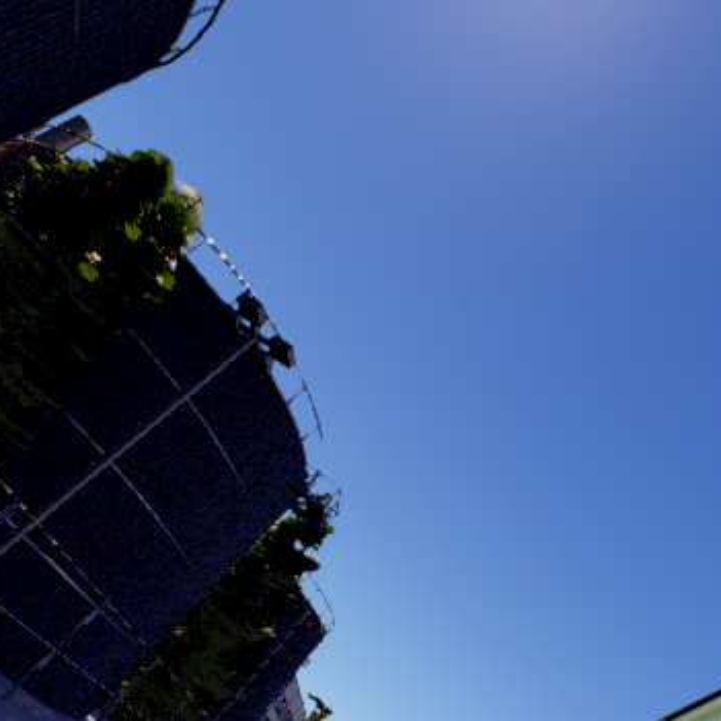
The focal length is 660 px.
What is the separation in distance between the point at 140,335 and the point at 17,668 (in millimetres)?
10482

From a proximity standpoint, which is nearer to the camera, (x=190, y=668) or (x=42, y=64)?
(x=42, y=64)

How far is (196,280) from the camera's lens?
22.4 meters

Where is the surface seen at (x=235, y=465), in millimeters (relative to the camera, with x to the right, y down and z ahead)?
(-4402, 3906, 23053)

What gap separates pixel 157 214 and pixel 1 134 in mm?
4964

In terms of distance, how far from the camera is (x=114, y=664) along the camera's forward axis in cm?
2173

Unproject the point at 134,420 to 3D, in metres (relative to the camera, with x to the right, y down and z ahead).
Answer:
(-6.92, 2.04, 20.41)

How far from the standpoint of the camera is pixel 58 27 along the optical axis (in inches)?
496

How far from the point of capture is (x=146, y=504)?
812 inches

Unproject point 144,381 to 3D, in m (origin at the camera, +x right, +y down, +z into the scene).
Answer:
(-6.66, 0.86, 20.78)

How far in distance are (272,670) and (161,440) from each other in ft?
81.5

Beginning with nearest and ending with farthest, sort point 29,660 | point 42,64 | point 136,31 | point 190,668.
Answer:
point 42,64 → point 136,31 → point 29,660 → point 190,668

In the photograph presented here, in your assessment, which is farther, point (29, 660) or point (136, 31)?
point (29, 660)

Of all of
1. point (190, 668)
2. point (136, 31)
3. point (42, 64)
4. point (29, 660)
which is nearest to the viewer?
point (42, 64)

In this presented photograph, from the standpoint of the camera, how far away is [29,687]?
61.4 feet

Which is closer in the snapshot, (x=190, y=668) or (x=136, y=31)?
(x=136, y=31)

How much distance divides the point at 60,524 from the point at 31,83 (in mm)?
11621

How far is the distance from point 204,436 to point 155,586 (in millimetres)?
5430

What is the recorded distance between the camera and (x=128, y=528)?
20.3 m

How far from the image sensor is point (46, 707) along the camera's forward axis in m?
18.9

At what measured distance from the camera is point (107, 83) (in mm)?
16156

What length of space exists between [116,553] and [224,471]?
176 inches

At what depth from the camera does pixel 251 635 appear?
35.1 meters
